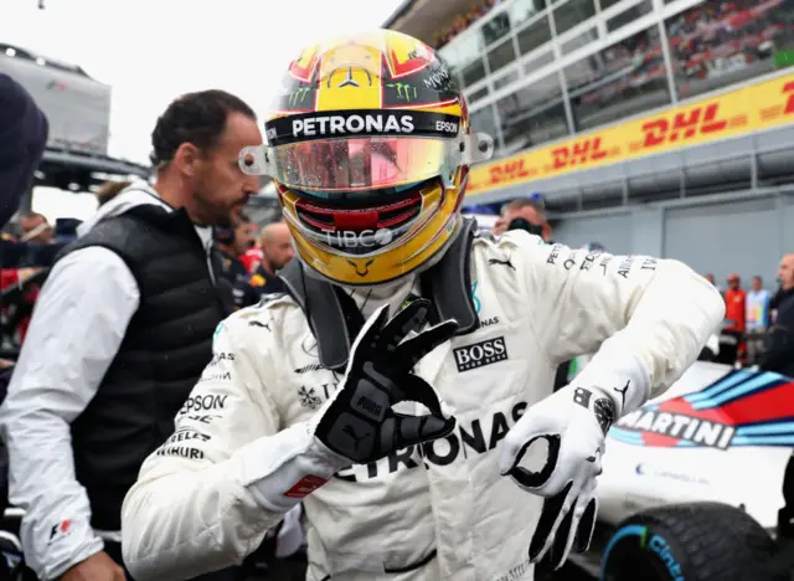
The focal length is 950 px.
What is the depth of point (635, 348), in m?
0.984
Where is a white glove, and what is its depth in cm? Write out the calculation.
Location: (561, 466)
Edges: (553, 566), (568, 385)
Apparent span = √((568 − 553)² + (566 − 385)²) = 182 px
True span ≈ 17.4 cm
Depth = focal length × true span ÷ apparent span = 950 × 17.4 ÷ 182 = 90.8 cm
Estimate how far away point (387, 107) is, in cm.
109.6
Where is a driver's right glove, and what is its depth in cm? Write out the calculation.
Location: (386, 387)
Edges: (351, 462), (427, 301)
Apparent span = √((427 − 351)² + (462 − 301)²) = 178 px
True span ≈ 17.3 cm
Depth = focal length × true span ÷ apparent span = 950 × 17.3 ÷ 178 = 92.3 cm
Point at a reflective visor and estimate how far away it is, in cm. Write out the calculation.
Location: (364, 162)
Edges: (242, 169), (490, 152)
Apparent span = √((490 − 242)² + (169 − 152)²) = 249 px
True span ≈ 28.9 cm
Depth = focal length × true span ÷ apparent span = 950 × 28.9 ÷ 249 = 110.3 cm
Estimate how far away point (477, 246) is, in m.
1.197
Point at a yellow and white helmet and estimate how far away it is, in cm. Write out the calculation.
Location: (369, 157)
Edges: (369, 283), (371, 32)
Apparent span = √((371 − 369)² + (283 − 32)²) = 251 px
True span ≈ 29.5 cm
Depth = focal length × true span ÷ apparent span = 950 × 29.5 ÷ 251 = 111.7 cm
